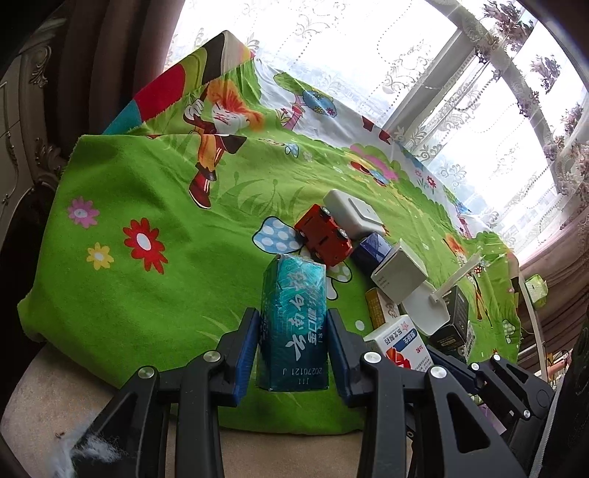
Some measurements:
Operator: Along the viewing direction, how far away is the spot at pixel [159, 227], in centimetres?
Robot: 12.9 cm.
Operator: Camera-to-spot at pixel [289, 406] range, in centimetres?
Robot: 11.9 cm.
Operator: How far off is the spot at pixel [296, 425] from whoever took this picture, in centimetres?
Robot: 11.3 cm.
Operator: Tell me which of the spot at pixel [151, 308] and the spot at pixel [243, 155] is more distant from the lens.
Robot: The spot at pixel [243, 155].
Operator: So how far away from us is the spot at pixel [108, 246] in this picture, in centimetres?
Robot: 9.6 cm.
